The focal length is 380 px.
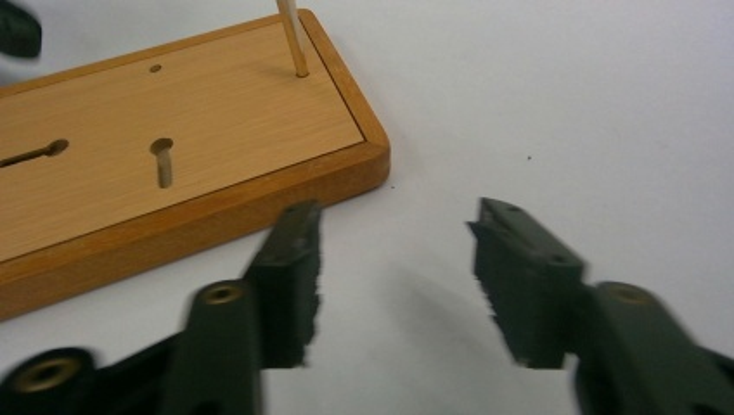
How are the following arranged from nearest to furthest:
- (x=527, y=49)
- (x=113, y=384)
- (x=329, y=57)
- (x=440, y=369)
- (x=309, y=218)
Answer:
(x=113, y=384) < (x=309, y=218) < (x=440, y=369) < (x=329, y=57) < (x=527, y=49)

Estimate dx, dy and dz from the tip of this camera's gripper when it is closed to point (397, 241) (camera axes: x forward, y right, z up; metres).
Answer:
(0.033, 0.003, -0.007)

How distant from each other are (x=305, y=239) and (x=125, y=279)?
0.105 meters

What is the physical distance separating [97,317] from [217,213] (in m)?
0.058

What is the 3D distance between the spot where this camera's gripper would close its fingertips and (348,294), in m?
0.037

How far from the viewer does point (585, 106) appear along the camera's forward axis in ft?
0.587

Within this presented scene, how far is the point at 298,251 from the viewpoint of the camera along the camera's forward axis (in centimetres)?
7.4

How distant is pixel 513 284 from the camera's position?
0.078 m

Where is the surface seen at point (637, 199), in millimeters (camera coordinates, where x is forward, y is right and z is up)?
(148, 108, 3)

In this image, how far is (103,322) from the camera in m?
0.135

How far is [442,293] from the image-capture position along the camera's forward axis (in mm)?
133

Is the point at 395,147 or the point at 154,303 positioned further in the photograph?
the point at 395,147

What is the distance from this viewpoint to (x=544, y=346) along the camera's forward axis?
72mm

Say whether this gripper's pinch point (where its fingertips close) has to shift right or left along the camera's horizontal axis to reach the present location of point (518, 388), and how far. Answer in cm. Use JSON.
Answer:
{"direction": "right", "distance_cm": 3.8}

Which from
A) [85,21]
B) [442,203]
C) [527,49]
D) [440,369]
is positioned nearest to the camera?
[440,369]

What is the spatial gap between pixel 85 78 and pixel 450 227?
190 millimetres

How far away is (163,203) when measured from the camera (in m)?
0.139

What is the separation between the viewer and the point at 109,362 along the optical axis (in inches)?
4.72

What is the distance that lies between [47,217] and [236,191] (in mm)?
71

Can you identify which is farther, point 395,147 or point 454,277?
point 395,147

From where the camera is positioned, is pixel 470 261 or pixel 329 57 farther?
pixel 329 57

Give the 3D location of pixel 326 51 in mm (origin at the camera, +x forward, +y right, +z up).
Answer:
(186, -20, 77)

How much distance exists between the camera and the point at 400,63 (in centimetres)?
20.6

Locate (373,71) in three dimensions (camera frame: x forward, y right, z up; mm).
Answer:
(204, 4, 73)

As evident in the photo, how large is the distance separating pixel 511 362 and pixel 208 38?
0.204 m

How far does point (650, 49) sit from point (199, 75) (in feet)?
0.764

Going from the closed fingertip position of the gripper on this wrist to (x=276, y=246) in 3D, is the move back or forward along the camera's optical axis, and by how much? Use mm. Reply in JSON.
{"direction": "back", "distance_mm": 36}
